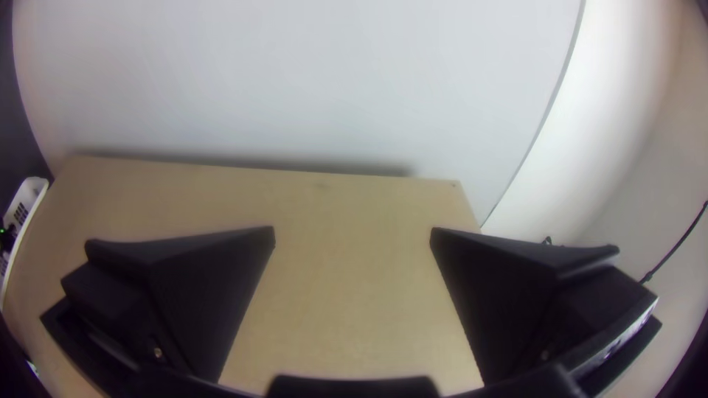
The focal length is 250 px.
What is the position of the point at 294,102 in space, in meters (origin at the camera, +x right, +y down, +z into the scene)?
(-0.135, -0.149, 0.546)

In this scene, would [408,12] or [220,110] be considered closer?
[408,12]

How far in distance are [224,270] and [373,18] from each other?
49.7 centimetres

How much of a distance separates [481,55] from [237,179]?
1.955ft

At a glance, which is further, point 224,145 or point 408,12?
point 224,145

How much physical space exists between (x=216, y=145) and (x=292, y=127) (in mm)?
225

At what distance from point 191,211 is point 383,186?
0.39m

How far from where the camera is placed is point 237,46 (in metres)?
0.45

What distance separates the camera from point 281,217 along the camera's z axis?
428 millimetres

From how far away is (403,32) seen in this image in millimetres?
452

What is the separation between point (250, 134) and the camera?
59.3cm

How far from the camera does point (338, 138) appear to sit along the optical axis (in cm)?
61.6

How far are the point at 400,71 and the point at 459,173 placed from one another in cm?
36.7

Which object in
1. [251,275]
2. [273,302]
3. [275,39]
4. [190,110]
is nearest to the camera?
[251,275]

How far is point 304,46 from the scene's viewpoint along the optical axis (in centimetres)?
46.4

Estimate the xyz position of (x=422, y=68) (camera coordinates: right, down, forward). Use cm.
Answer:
(14.8, -21.7, 50.6)

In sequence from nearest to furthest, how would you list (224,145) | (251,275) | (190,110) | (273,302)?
(251,275)
(273,302)
(190,110)
(224,145)

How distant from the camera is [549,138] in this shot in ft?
2.07

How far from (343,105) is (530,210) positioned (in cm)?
87.9

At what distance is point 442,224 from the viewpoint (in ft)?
1.48

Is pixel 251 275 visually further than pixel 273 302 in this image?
No

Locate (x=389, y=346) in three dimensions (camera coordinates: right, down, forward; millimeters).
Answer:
(46, 239, 277)

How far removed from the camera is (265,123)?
57.7cm
